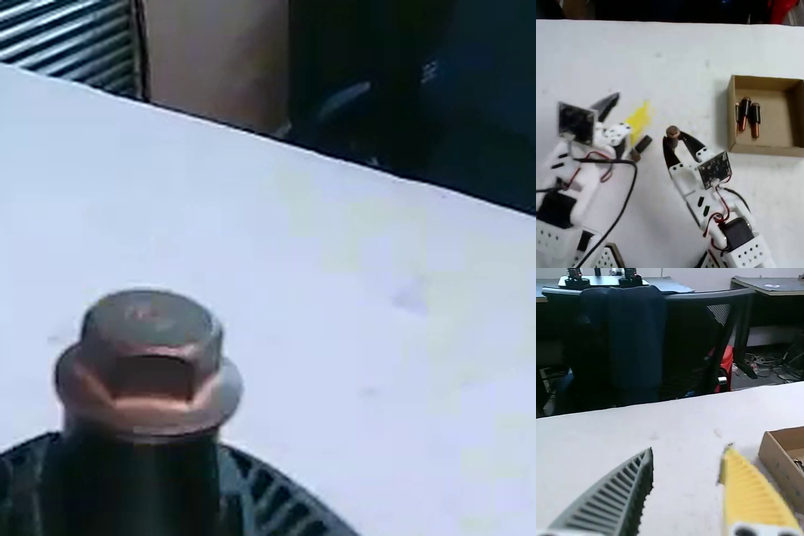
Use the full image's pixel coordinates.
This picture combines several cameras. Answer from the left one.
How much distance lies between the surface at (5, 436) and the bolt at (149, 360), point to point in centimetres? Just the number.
21.0
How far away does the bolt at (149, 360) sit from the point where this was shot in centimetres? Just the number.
10.7
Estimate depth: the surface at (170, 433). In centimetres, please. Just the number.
10.8
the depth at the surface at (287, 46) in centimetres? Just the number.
148.2
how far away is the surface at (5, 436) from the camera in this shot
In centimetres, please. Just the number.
30.0
